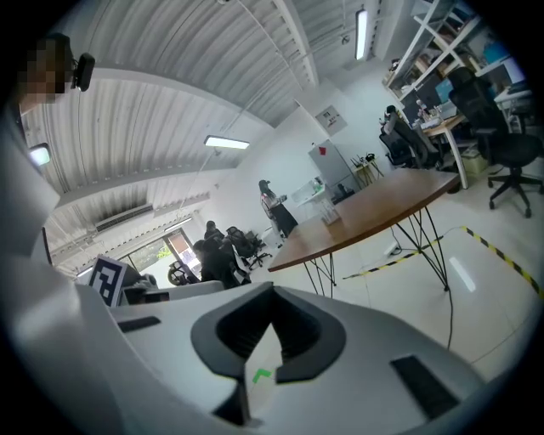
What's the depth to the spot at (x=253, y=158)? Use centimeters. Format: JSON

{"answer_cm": 360.0}

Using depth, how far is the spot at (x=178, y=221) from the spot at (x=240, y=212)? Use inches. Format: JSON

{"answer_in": 119.0}

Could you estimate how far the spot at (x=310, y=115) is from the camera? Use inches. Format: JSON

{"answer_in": 95.2}

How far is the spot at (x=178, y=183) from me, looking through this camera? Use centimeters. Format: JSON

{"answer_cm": 289.5}

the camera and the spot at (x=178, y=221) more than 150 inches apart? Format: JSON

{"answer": true}

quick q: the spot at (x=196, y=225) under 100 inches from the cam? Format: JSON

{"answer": false}

